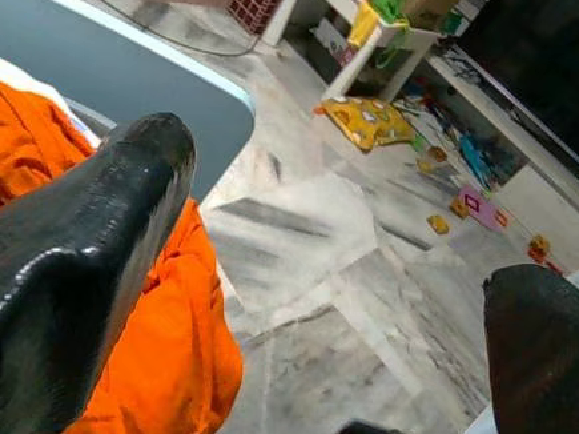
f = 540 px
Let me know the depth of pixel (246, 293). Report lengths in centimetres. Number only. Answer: 125.7
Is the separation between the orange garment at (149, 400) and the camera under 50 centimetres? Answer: yep
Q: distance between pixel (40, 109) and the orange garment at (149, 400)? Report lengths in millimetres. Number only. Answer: 225
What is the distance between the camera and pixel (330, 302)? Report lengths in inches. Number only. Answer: 53.7
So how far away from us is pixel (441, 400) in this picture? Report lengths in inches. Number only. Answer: 52.0
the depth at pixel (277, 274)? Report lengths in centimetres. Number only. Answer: 134.3
